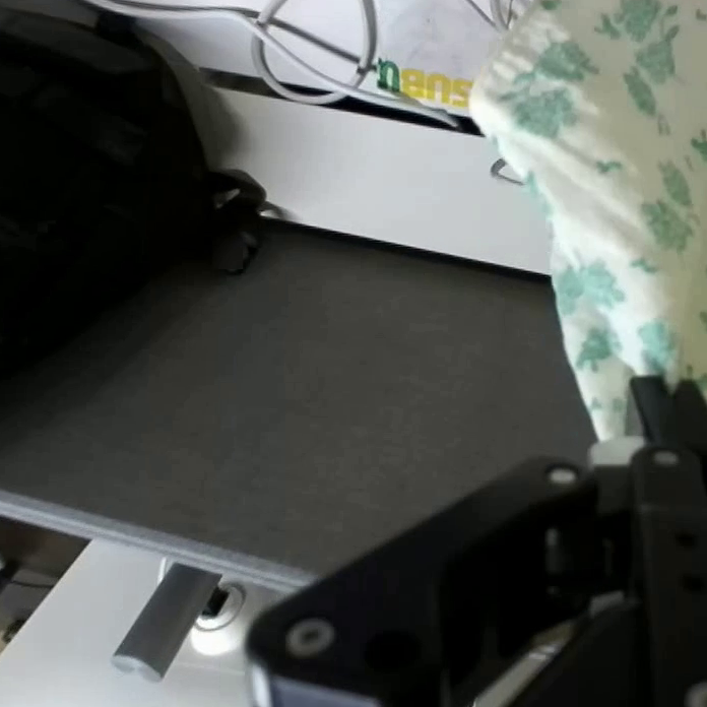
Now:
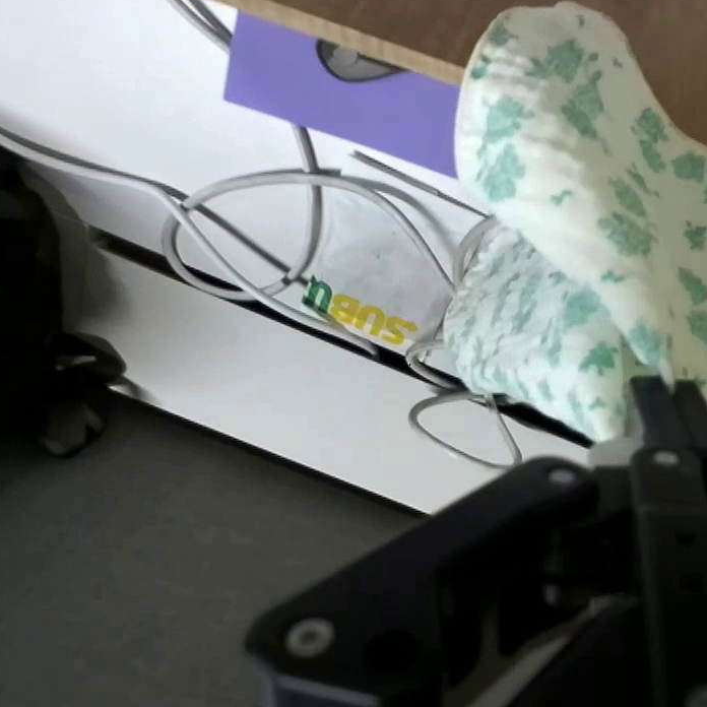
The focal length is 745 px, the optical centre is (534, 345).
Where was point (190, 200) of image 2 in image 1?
[263, 15]
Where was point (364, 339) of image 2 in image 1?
[438, 110]
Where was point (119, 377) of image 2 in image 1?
[263, 202]
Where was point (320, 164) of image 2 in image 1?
out of view
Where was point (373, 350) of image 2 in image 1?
[452, 121]
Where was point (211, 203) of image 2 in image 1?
[281, 13]
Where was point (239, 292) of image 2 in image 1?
[329, 94]
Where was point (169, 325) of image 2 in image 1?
[289, 146]
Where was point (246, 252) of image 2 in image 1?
[321, 53]
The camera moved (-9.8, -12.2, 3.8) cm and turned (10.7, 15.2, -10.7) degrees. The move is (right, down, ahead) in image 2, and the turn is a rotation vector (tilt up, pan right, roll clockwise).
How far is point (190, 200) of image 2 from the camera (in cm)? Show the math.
Match in image 1: (263, 15)
Lens distortion: small
Corrected for the turn = (263, 15) rotated by (-10.7, -15.2, 10.7) degrees = (102, 75)
Shift in y = 75 - 200 = -125 px
Pixels from centre = 75 - 345 = -270 px
Depth = (focal length × move down - pixels from centre × move ahead) / shift = (745 × (-12.2) - (-270) × 3.8) / (-125) = (-9089 - (-1026)) / (-125) = -8063 / (-125) = 64.5 cm
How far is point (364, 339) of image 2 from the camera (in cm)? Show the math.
Match in image 1: (438, 110)
Lens distortion: small
Corrected for the turn = (438, 110) rotated by (-10.7, -15.2, 10.7) degrees = (269, 214)
Shift in y = 214 - 339 = -125 px
Pixels from centre = 214 - 345 = -131 px
Depth = (focal length × move down - pixels from centre × move ahead) / shift = (745 × (-12.2) - (-131) × 3.8) / (-125) = (-9089 - (-497.8)) / (-125) = -8591.2 / (-125) = 68.7 cm
